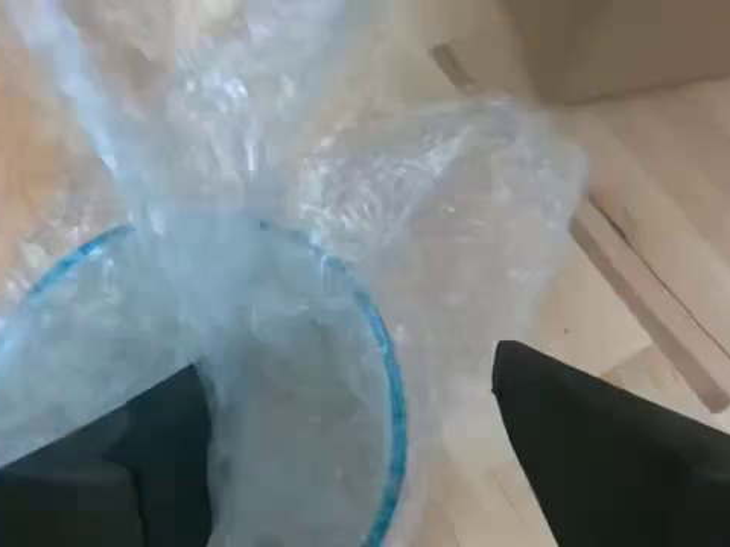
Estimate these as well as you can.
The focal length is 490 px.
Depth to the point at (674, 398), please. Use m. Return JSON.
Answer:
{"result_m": 0.177}
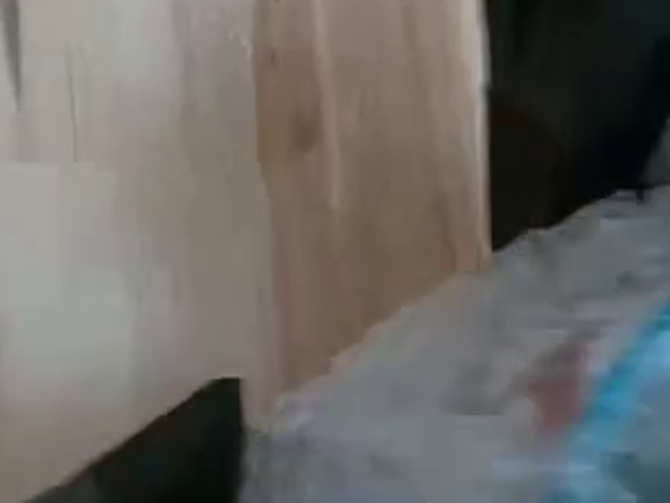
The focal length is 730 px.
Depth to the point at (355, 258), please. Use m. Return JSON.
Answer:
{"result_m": 0.142}
